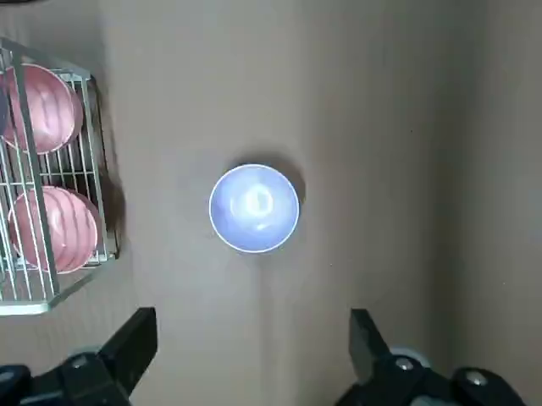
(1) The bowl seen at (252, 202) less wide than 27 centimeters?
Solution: yes
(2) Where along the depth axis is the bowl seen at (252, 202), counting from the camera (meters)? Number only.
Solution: 0.535
